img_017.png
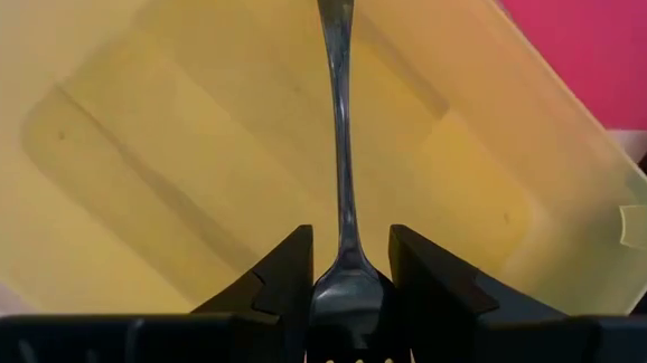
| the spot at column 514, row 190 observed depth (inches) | 8.2 |
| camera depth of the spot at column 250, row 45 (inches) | 7.2 |
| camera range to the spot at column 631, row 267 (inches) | 6.5 |
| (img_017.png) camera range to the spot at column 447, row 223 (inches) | 7.9 |
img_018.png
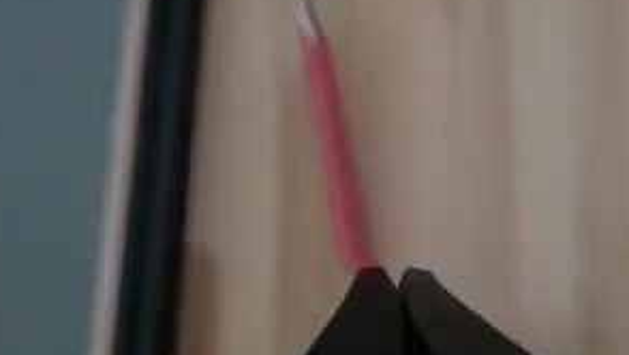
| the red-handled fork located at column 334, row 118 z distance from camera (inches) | 10.9 |
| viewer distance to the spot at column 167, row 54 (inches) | 11.6 |
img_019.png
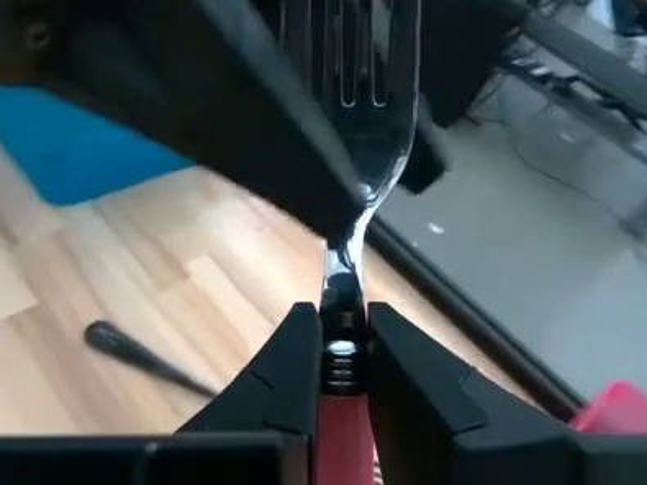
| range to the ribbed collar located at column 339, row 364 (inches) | 3.7 |
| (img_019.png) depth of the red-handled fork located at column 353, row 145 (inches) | 4.3 |
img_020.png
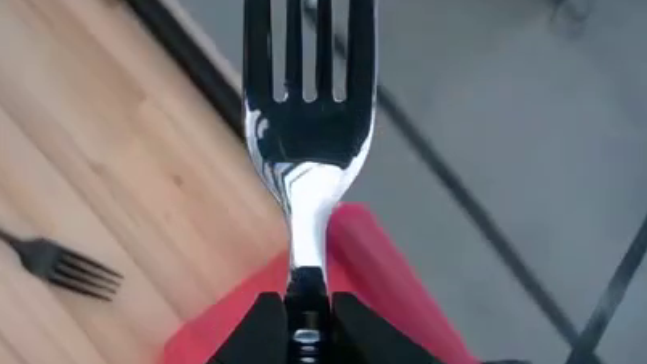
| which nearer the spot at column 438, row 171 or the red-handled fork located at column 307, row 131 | red-handled fork located at column 307, row 131 |
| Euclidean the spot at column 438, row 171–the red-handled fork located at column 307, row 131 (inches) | 65.0 |
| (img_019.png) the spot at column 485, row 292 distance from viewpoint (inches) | 71.4 |
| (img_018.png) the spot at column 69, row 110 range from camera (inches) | 54.5 |
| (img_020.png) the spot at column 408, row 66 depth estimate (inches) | 72.1 |
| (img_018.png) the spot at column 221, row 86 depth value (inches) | 11.8 |
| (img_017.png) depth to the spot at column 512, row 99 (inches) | 8.3 |
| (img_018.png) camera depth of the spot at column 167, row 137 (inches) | 11.3 |
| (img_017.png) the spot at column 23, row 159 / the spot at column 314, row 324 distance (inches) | 6.5 |
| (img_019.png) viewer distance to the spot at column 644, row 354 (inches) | 73.7 |
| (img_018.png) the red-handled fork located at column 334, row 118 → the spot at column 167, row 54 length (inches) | 3.0 |
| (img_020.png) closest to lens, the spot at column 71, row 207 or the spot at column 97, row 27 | spot at column 71, row 207 |
